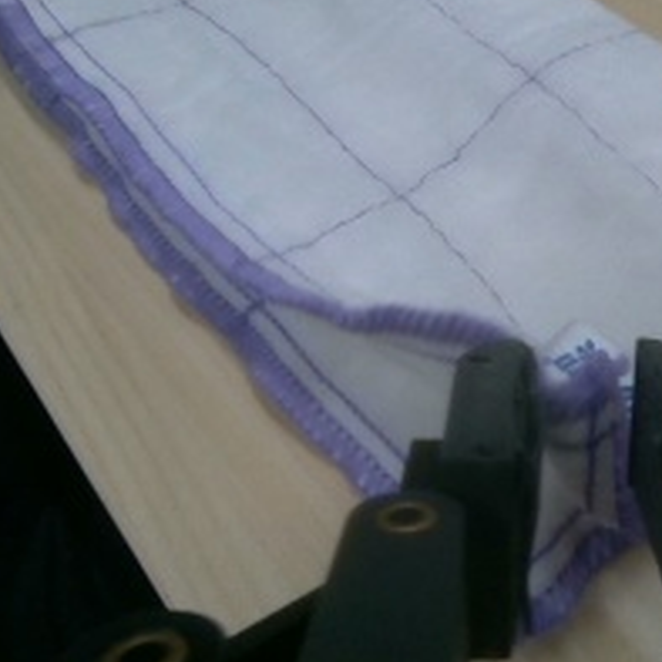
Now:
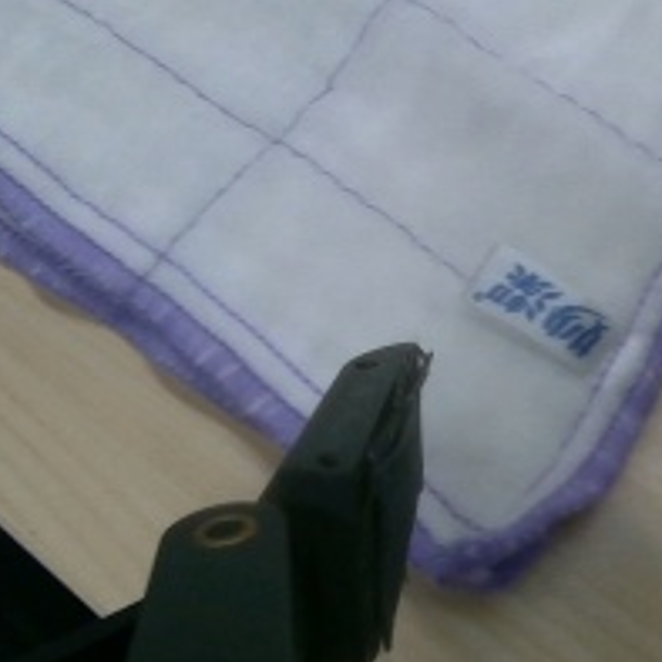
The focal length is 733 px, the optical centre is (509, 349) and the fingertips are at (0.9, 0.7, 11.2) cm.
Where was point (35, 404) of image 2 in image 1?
[146, 394]
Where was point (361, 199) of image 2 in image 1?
[465, 262]
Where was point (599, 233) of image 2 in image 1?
out of view
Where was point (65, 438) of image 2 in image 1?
[163, 428]
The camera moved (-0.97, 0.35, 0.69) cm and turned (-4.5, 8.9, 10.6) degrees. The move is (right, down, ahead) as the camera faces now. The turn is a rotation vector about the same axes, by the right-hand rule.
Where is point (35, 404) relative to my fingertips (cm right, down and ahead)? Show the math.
Match in image 1: (146, 394)
Lens distortion: small, but the shift is too small to rely on once the turn is undone
Estimated depth: about 13.4 cm
Right of the camera = (x - centre x) * depth / focal length = (35 - 509) * 13.4 / 733 = -8.7 cm
Down from the camera = (y - centre y) * depth / focal length = (404 - 349) * 13.4 / 733 = 1.0 cm
Offset = (right, down, depth) - fingertips = (-8.7, 1.0, 13.4) - (0.9, 0.7, 11.2) = (-9.6, 0.3, 2.2) cm
Between the fingers? no
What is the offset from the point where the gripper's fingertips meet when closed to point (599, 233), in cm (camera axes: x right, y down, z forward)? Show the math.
Match in image 1: out of view, so can't triangulate
Estimated depth: about 15.3 cm
Right of the camera = (x - centre x) * depth / focal length = (599 - 509) * 15.3 / 733 = 1.9 cm
Down from the camera = (y - centre y) * depth / focal length = (233 - 349) * 15.3 / 733 = -2.4 cm
Offset = (right, down, depth) - fingertips = (1.9, -2.4, 15.3) - (0.9, 0.7, 11.2) = (1.0, -3.1, 4.1) cm
Between the fingers? no
